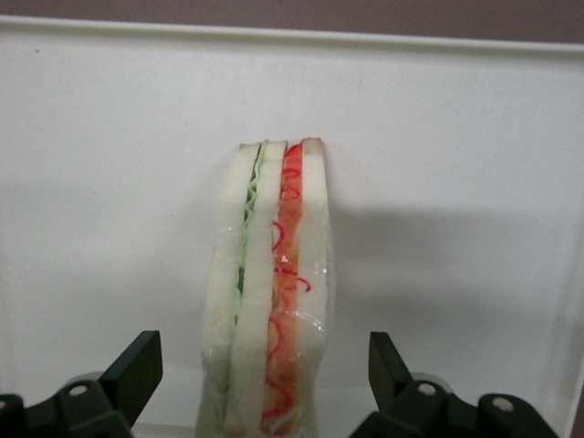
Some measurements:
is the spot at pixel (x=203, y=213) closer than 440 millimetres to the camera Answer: Yes
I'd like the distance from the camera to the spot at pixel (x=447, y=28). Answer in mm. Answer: About 184 millimetres
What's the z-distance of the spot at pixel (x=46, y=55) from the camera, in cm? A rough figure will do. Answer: About 19 centimetres
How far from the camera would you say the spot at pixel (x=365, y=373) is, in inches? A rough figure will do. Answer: About 9 inches
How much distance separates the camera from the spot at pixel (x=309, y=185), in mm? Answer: About 167 millimetres
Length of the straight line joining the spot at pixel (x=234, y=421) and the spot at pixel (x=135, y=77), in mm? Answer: About 180 millimetres
